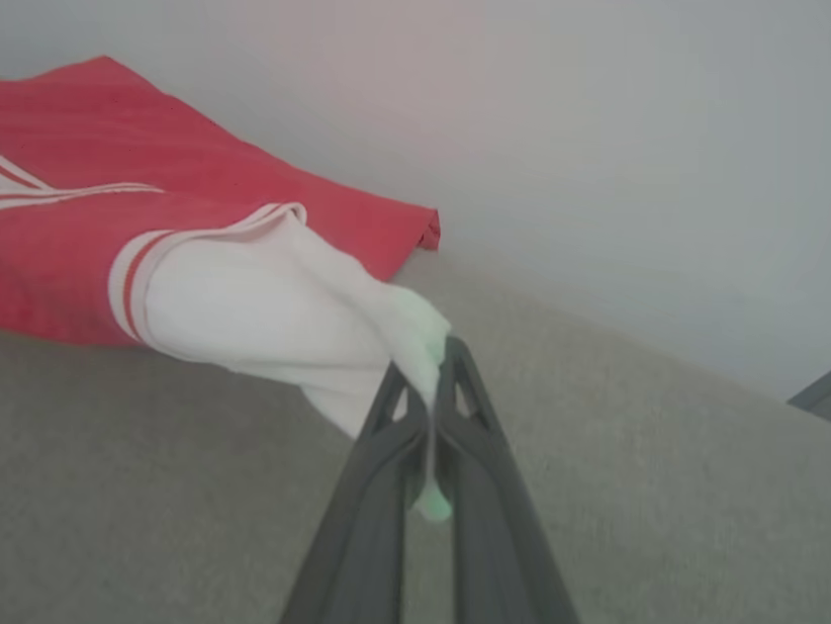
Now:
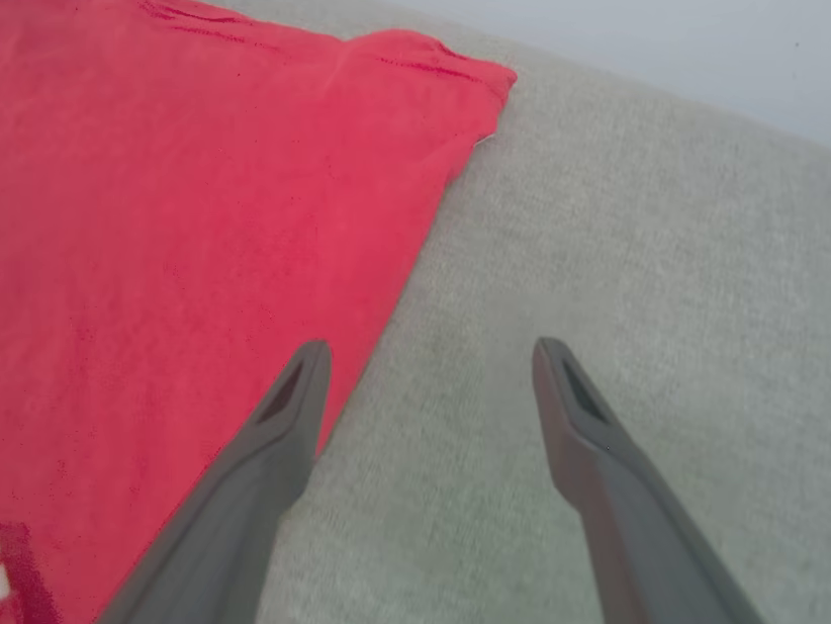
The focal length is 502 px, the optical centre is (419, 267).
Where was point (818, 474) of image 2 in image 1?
out of view
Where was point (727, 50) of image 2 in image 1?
[608, 265]
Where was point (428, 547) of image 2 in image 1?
out of view
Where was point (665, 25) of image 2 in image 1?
[556, 242]
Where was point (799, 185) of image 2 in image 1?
[662, 403]
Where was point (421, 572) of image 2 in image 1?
out of view
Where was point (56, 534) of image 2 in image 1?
out of view
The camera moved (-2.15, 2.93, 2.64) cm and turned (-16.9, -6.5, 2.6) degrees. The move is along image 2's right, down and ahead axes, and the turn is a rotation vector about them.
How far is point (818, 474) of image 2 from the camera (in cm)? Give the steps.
Match in image 1: out of view, so can't triangulate
Depth by eye: about 18.6 cm
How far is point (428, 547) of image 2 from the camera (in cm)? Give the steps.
Match in image 1: out of view, so can't triangulate
Depth by eye: about 17.3 cm
